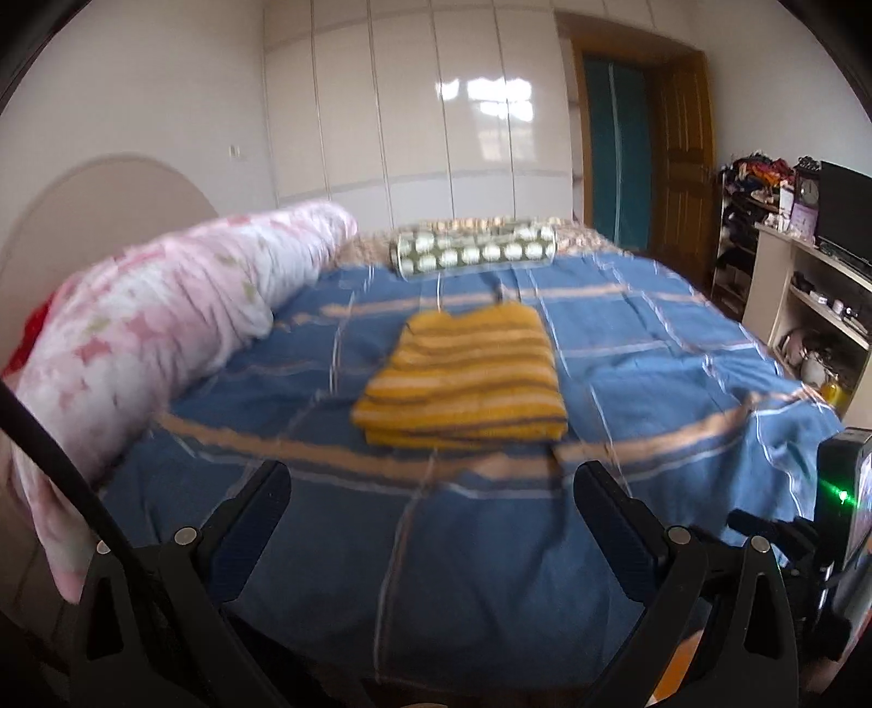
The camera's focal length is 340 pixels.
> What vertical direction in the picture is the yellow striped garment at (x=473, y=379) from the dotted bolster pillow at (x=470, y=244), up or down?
down
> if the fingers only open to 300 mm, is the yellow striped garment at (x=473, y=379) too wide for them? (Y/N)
N
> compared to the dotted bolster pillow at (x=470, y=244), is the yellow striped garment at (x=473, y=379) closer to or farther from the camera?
closer
